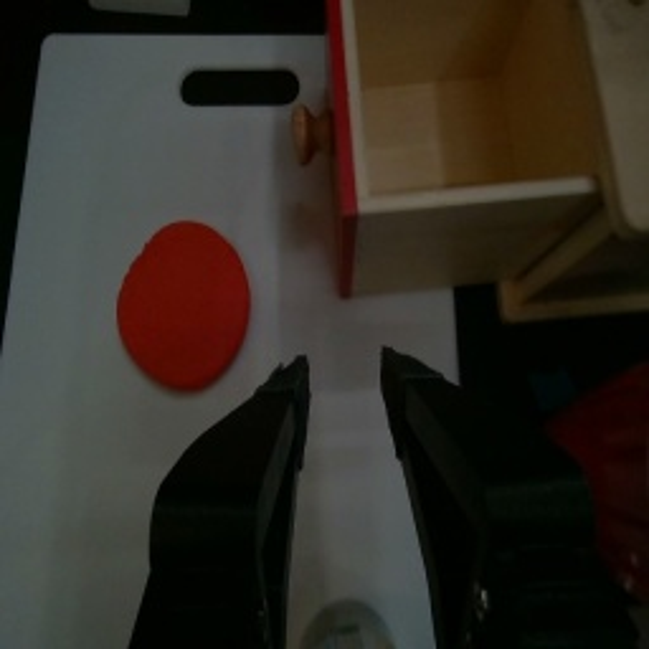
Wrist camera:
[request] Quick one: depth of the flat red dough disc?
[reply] 20.7 cm
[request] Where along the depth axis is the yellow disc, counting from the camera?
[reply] not in the image
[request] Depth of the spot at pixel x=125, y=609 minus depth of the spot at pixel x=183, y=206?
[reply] -3.9 cm
